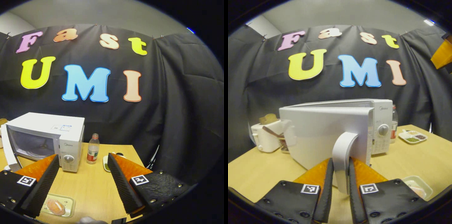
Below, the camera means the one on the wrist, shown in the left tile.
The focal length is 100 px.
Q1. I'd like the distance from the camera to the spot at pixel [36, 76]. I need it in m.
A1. Estimated at 0.59 m.

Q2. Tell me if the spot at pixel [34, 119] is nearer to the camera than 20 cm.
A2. no

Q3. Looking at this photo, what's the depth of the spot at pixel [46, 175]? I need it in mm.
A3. Somewhere near 65 mm.

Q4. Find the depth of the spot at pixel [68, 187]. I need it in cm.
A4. Approximately 28 cm.

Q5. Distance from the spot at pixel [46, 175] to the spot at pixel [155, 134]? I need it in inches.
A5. Estimated: 34 in.

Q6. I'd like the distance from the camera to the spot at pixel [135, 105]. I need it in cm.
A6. That's 81 cm.

